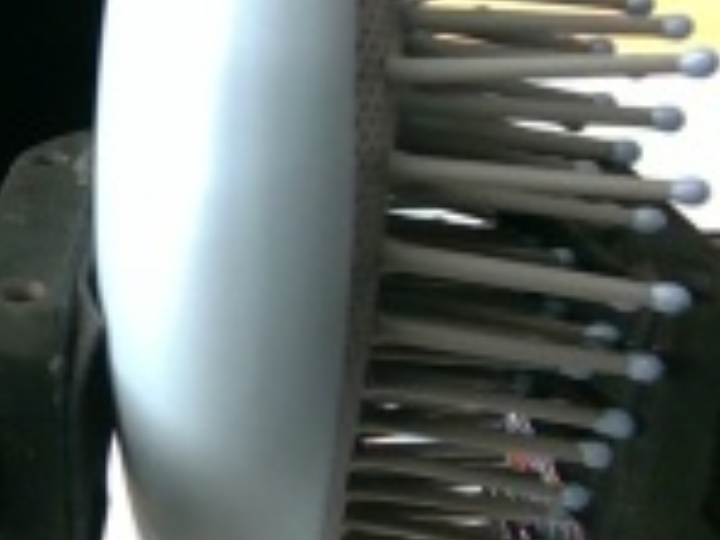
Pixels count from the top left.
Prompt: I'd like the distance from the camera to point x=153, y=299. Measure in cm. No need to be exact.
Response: Maybe 7 centimeters.

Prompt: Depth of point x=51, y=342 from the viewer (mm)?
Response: Roughly 75 millimeters.

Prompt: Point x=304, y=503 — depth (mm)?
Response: Point x=304, y=503 sits about 78 millimeters away.

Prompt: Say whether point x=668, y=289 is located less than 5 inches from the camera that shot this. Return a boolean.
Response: true

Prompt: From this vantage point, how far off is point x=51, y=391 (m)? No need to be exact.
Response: Depth: 0.08 meters.

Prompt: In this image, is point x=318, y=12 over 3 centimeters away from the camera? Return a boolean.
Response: true

